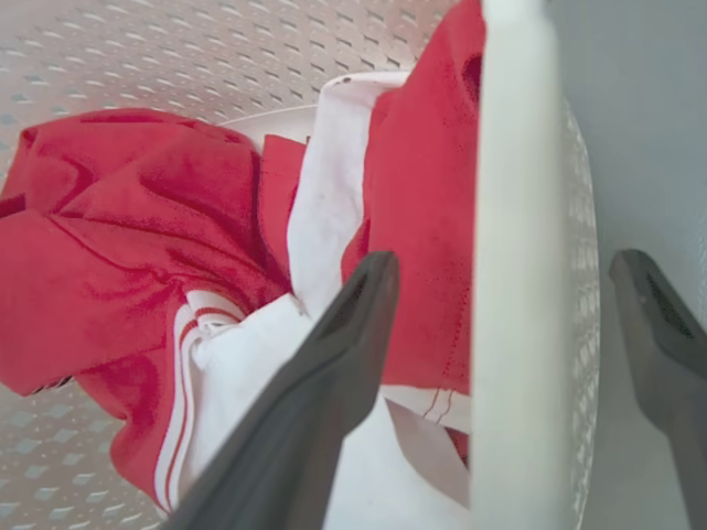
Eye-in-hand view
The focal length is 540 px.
The scene depth at the surface at (199, 398) is 20.3 centimetres.
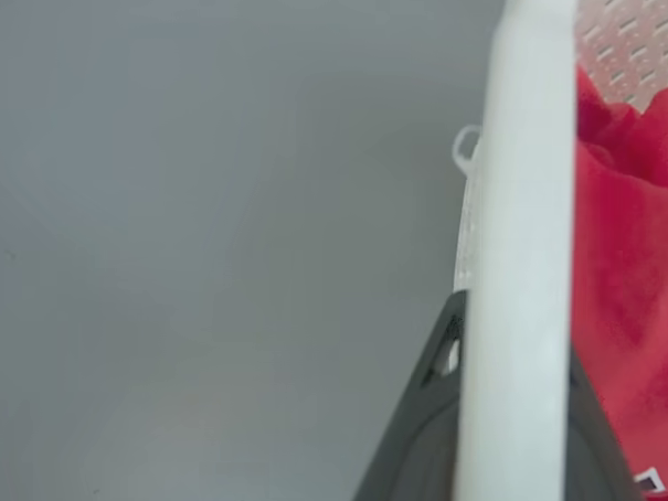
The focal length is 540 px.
The scene depth at the surface at (46, 142) is 32.2 centimetres.
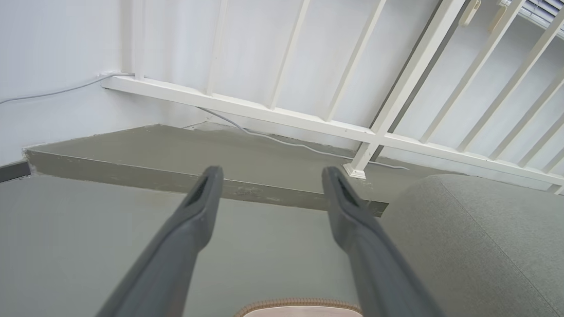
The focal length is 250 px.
The scene depth at the surface at (33, 179) is 58.4 centimetres.
